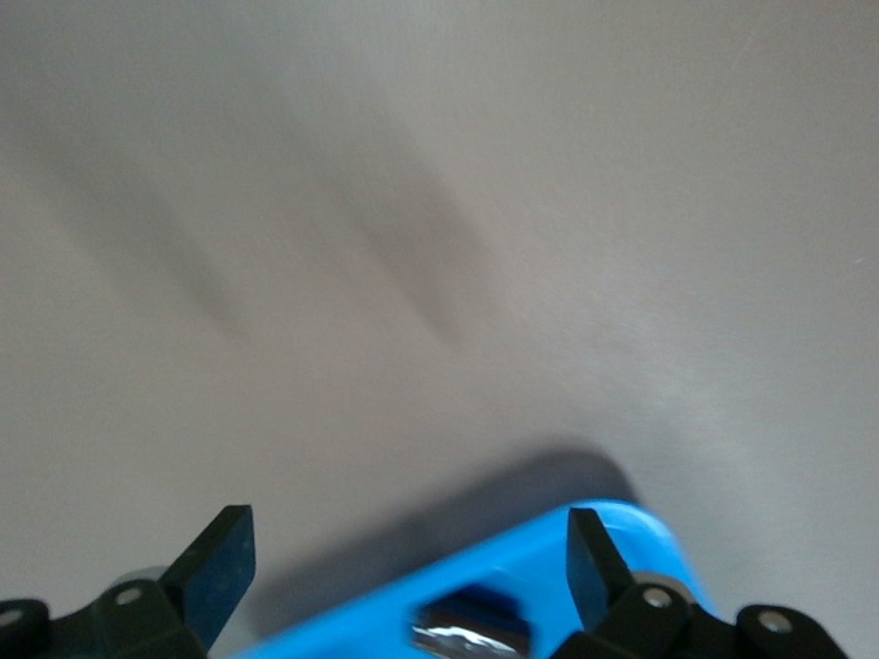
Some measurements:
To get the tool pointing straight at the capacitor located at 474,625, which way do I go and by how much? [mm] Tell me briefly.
25 mm right and 91 mm down.

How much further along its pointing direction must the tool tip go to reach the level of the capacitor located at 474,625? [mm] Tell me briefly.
It's 92 mm.

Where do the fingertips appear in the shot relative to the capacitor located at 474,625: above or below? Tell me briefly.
In the shot, the fingertips are above the capacitor located at 474,625.

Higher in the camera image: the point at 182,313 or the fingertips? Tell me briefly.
The point at 182,313 is higher in the camera image.

